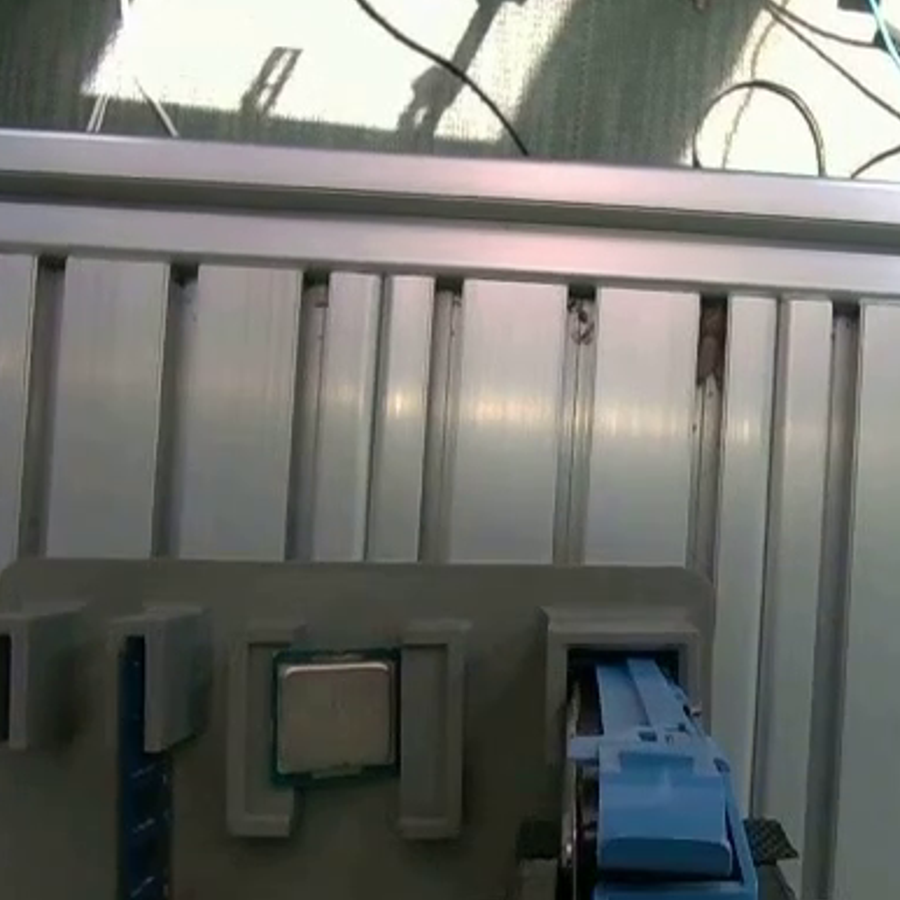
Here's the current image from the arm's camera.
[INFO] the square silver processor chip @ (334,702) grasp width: 3.1 cm.
